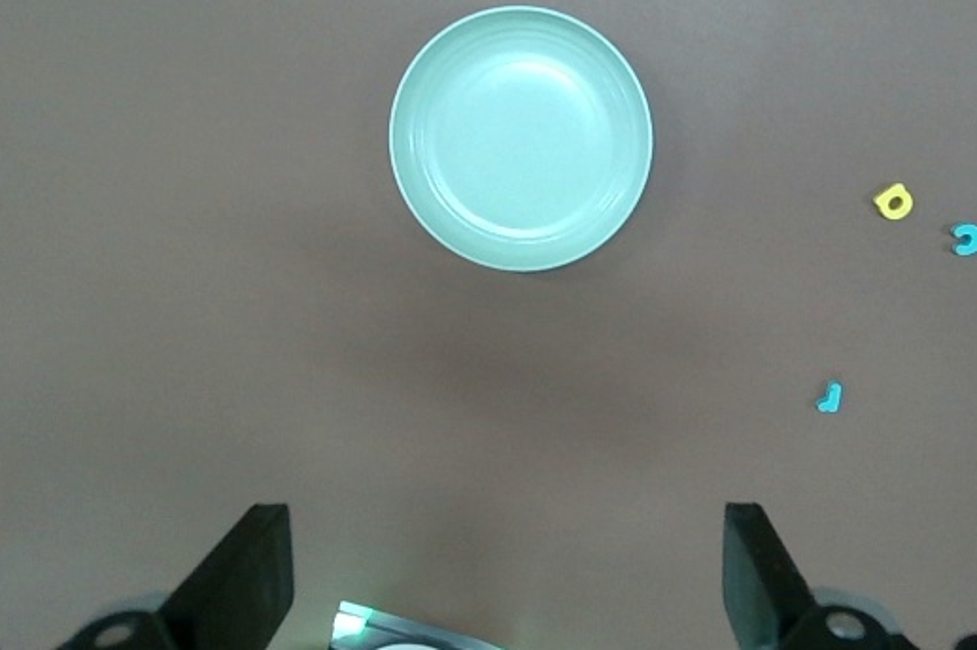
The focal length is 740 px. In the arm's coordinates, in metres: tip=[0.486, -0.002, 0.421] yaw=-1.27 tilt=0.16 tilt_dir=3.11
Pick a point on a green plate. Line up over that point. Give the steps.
Green plate: at (518, 116)
Spot straight below the gripper: (569, 196)
Error right in the picture ≈ -0.038 m
Error up in the picture ≈ 0.063 m
Picture right, in the arm's axes = (cos(yaw), sin(yaw)) = (cos(-1.27), sin(-1.27)) = (0.296, -0.955)
Picture up, in the arm's axes = (-sin(yaw), cos(yaw)) = (0.955, 0.296)
Move = error right · picture right + error up · picture up = -0.038 · (0.296, -0.955) + 0.063 · (0.955, 0.296) = (0.049, 0.055) m
New position = tip + move = (0.486, -0.002) + (0.049, 0.055) = (0.535, 0.053) m
Length of the move = √(0.049² + 0.055²) = 0.074 m
Lined up to begin with (within 0.02 m)? 0.074 ≥ 0.02, so no
